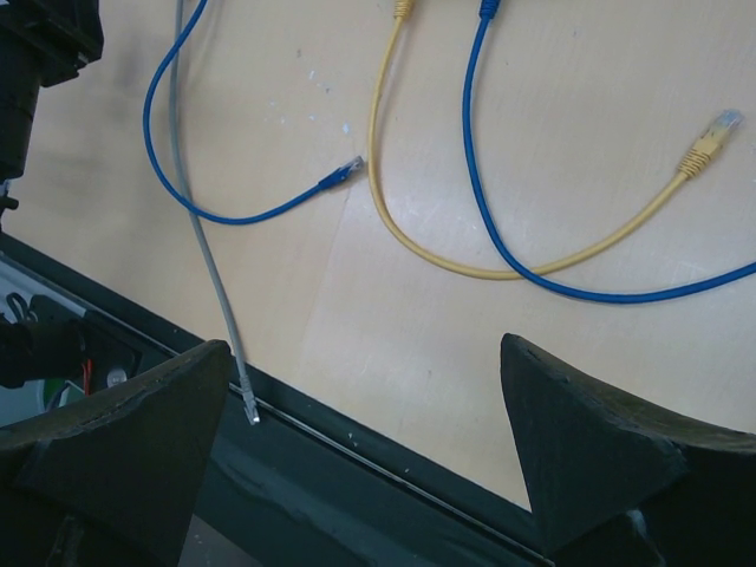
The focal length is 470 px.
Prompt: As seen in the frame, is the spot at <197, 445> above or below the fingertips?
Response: below

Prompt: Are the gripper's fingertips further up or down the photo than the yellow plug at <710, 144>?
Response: down

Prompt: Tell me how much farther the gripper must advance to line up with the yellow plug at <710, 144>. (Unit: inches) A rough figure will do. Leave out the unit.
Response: 7

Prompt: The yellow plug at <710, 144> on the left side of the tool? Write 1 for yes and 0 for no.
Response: 0

